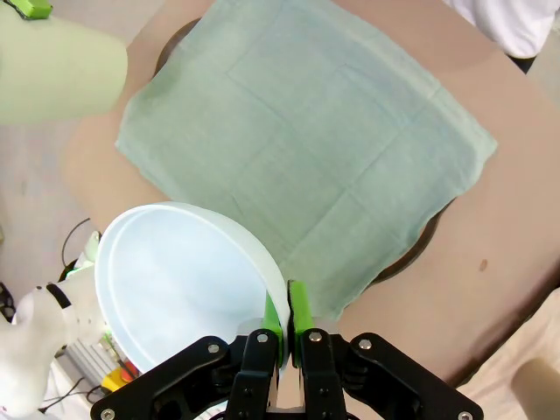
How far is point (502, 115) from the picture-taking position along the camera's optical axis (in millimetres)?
325

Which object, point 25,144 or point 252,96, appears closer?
point 252,96

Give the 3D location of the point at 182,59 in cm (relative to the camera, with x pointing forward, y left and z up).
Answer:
(39.5, 14.3, 22.2)

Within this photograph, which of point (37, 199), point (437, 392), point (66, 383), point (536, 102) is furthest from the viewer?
point (37, 199)

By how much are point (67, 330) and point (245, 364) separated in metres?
0.502

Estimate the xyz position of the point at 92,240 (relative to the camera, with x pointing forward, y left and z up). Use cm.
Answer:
(60.6, 41.9, -5.1)

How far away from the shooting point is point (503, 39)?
0.319 meters

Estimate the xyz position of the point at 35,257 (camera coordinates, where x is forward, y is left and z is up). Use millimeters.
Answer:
(1579, 1589, -262)

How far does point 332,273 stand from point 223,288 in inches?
9.31

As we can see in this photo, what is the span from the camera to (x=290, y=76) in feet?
1.225

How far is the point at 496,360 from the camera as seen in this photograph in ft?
1.087

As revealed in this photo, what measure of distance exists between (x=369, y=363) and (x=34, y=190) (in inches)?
83.85

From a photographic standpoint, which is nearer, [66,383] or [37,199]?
[66,383]

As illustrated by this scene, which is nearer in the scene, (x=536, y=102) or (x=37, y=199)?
(x=536, y=102)

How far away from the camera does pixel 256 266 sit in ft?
0.403

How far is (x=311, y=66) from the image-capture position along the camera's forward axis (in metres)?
0.367

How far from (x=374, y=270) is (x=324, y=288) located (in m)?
0.066

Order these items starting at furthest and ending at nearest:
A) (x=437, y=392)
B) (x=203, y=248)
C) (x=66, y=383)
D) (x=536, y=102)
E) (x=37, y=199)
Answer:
(x=37, y=199), (x=66, y=383), (x=536, y=102), (x=203, y=248), (x=437, y=392)

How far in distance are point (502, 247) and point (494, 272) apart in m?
0.034

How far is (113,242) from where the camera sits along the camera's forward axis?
154 millimetres

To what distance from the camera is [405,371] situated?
0.089m

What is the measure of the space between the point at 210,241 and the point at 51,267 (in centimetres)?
197.8

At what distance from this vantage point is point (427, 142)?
0.344 meters
